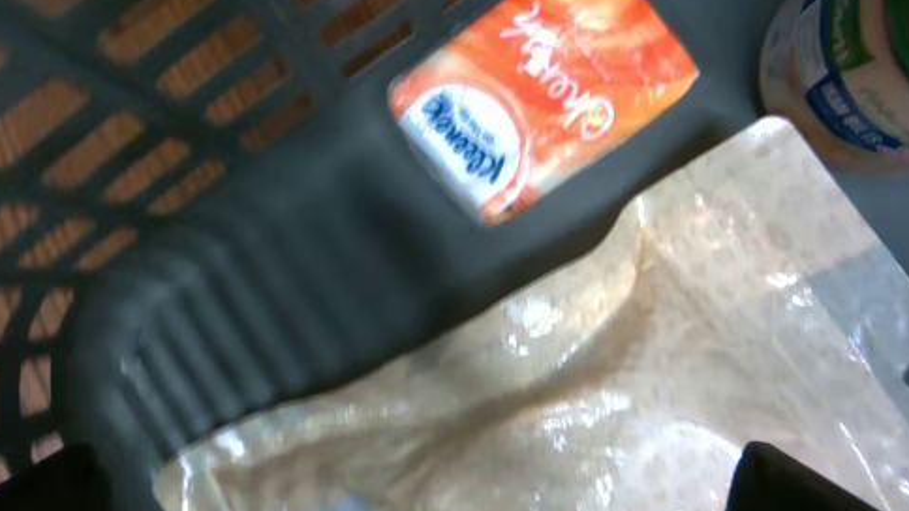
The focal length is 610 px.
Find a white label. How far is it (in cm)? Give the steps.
Location: (457, 121)
Endpoints: (427, 90), (511, 182)
Span in the image = √((511 − 427)² + (182 − 90)²) = 125 px
Real span ≈ 3.6 cm
Distance = focal length × real span ÷ span in the image = 610 × 3.6 ÷ 125 = 17.6 cm
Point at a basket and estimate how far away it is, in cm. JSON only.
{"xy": [76, 92], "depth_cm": 12.3}
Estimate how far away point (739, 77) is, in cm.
18.7
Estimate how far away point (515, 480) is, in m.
0.177
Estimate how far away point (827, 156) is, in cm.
17.4
